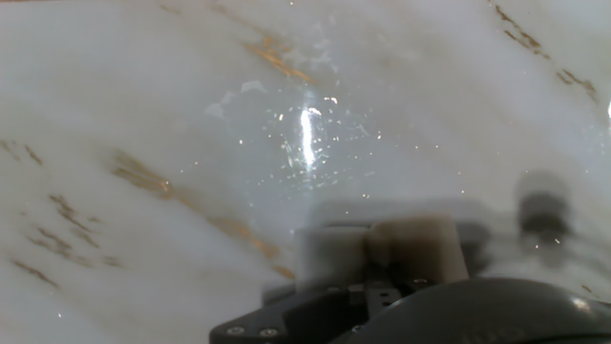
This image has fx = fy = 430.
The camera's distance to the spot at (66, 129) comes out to 0.24 m.
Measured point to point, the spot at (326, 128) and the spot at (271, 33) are 0.06 m apart.
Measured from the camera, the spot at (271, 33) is 0.24 m away.
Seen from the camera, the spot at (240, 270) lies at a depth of 0.23 m.
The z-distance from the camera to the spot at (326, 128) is 0.23 m.
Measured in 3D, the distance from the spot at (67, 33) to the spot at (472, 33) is 0.22 m.
